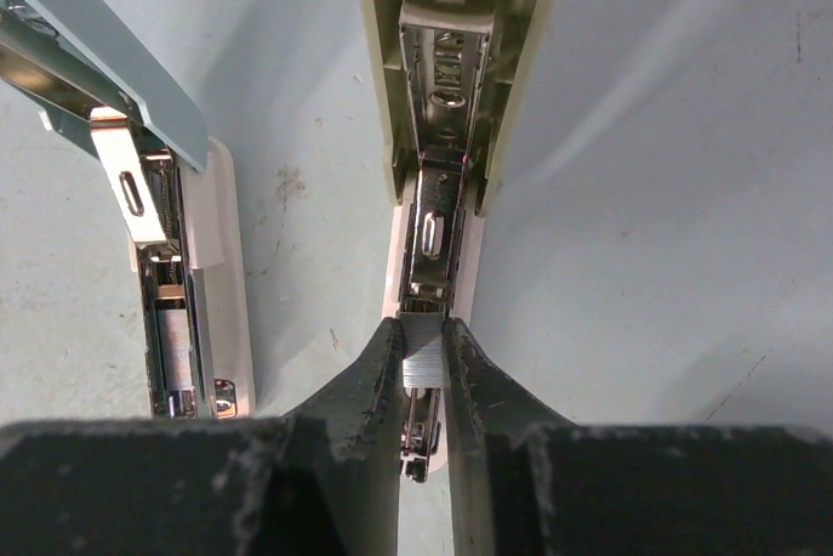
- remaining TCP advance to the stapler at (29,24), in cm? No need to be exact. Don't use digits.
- two centimetres
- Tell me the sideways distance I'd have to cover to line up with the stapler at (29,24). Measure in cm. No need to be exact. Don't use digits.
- eight centimetres left
